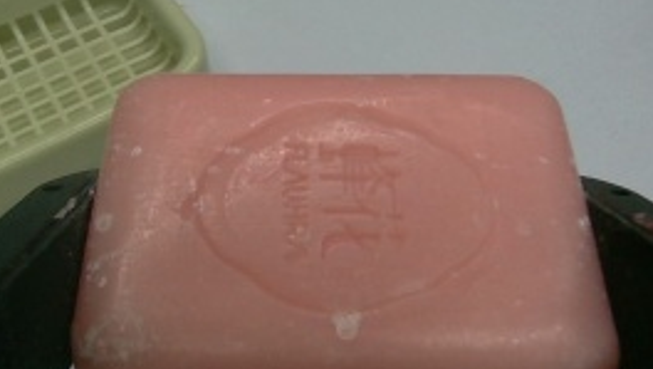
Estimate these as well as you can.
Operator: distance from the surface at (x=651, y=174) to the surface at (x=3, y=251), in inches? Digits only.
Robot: 8.8
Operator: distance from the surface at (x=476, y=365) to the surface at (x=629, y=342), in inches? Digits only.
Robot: 0.9
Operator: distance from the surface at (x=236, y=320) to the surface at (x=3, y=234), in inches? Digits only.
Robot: 1.3
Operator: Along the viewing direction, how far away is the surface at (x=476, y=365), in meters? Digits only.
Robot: 0.072
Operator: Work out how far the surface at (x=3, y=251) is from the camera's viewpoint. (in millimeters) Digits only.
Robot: 64
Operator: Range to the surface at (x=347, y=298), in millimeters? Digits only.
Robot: 73
